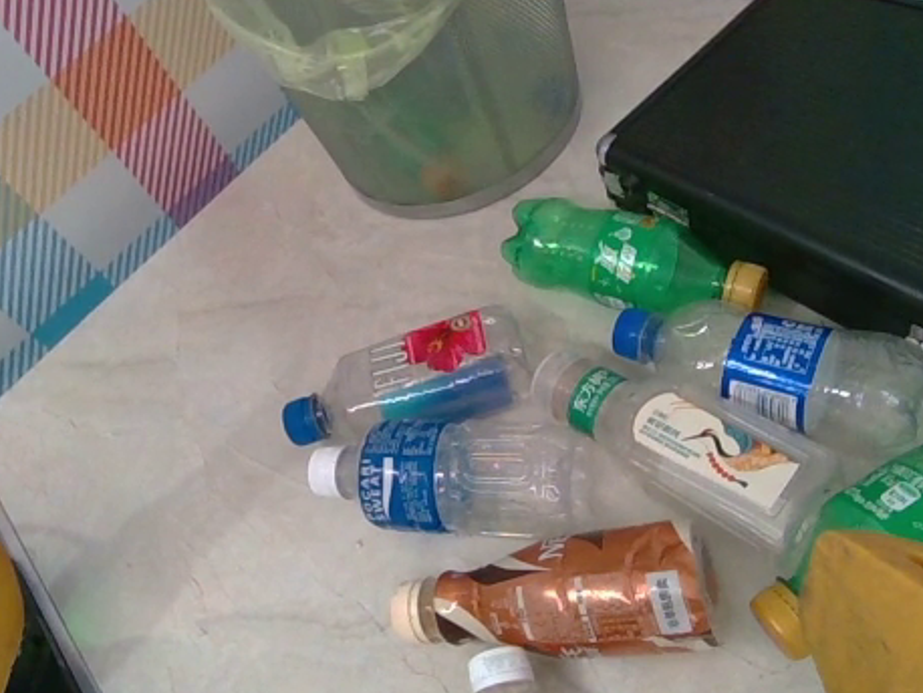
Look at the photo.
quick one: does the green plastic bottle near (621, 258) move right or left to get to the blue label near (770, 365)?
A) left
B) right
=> B) right
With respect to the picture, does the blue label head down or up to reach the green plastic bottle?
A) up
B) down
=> A) up
